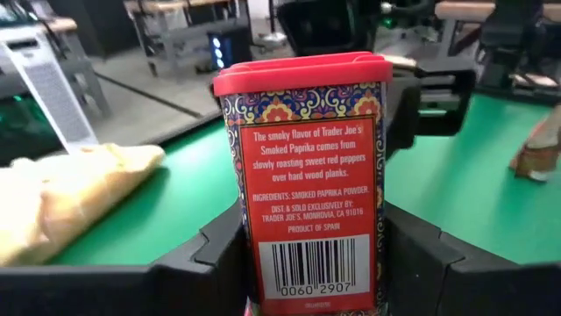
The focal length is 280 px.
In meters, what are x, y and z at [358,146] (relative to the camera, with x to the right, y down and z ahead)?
(0.019, -0.004, 0.070)

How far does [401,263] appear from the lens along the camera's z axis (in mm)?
75

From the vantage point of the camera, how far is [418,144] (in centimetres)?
43.2

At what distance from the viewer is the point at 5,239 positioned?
26.6 cm

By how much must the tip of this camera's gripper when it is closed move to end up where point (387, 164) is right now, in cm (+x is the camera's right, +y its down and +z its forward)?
(13.7, -1.3, 28.8)

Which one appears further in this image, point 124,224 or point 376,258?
point 124,224

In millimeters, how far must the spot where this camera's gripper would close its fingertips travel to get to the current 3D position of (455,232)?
254

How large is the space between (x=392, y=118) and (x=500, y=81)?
21.30 inches

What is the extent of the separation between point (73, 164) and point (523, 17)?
718 millimetres

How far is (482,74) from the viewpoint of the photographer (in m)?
0.56

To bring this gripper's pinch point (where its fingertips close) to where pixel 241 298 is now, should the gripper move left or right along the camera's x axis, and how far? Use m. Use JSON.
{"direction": "left", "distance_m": 0.021}

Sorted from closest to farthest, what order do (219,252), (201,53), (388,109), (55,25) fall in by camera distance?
(219,252) → (388,109) → (55,25) → (201,53)

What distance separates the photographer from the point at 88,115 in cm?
285.8

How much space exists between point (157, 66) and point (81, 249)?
13.675 feet

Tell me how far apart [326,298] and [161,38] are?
4.12 m

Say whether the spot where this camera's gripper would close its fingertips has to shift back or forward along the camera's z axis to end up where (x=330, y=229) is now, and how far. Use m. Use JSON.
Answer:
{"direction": "back", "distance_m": 0.036}

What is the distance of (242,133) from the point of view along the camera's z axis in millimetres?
69

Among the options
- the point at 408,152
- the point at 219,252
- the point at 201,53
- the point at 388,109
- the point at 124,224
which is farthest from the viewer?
the point at 201,53

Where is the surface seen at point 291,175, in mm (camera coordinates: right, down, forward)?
(2, 4, 71)

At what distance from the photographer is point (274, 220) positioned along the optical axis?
7.4 cm

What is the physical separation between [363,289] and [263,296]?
0.03 meters

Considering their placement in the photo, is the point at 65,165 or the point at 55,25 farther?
the point at 55,25

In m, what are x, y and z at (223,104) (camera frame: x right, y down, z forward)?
(-0.015, -0.014, 0.071)

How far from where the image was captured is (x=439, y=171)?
1.234 feet

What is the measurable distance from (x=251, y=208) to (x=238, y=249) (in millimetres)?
11

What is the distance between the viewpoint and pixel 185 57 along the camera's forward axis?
12.497 feet

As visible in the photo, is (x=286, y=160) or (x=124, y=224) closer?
(x=286, y=160)
